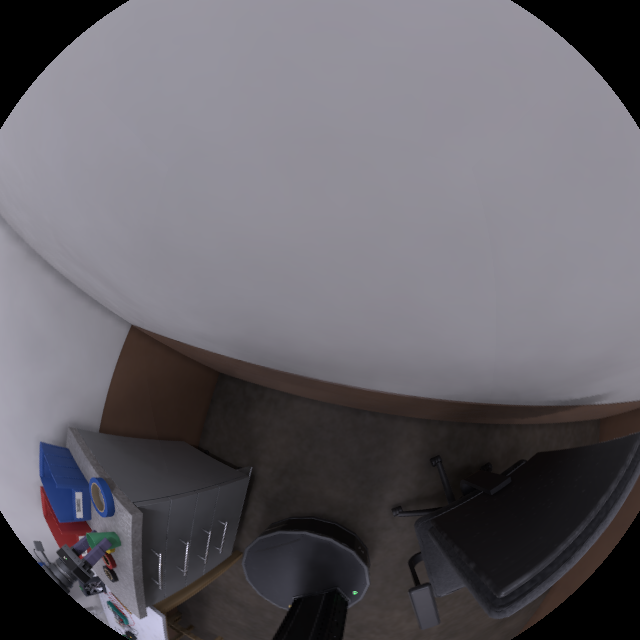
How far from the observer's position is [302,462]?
38.85 inches

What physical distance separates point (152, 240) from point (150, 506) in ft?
2.152

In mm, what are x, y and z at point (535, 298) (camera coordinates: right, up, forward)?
(122, 12, 85)

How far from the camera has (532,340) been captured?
121mm

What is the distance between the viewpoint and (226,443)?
1.083 meters

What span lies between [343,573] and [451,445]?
80.8 centimetres

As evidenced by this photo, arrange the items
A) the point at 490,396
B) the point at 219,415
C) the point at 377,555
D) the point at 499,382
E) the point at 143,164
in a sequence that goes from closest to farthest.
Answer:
the point at 143,164 < the point at 499,382 < the point at 490,396 < the point at 377,555 < the point at 219,415

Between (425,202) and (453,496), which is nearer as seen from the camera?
(425,202)

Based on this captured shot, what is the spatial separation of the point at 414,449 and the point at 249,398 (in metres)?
0.933

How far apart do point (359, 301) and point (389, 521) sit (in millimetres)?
1234

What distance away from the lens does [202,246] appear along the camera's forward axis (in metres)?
0.126

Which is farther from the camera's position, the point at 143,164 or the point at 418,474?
the point at 418,474

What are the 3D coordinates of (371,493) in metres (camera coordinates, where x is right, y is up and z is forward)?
(0.254, -0.855, 0.856)

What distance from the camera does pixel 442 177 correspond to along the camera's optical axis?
0.056 metres

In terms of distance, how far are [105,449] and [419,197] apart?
974 mm

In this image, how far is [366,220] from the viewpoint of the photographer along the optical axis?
0.275ft

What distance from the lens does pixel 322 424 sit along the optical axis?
106.4 cm

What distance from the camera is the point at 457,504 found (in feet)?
1.456

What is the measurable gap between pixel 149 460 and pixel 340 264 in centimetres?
95.9

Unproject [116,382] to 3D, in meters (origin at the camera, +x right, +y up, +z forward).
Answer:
(-0.802, -0.246, 0.603)

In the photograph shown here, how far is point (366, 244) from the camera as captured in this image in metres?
0.096

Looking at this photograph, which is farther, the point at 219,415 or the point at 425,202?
the point at 219,415

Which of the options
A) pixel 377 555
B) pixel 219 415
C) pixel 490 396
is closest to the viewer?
pixel 490 396
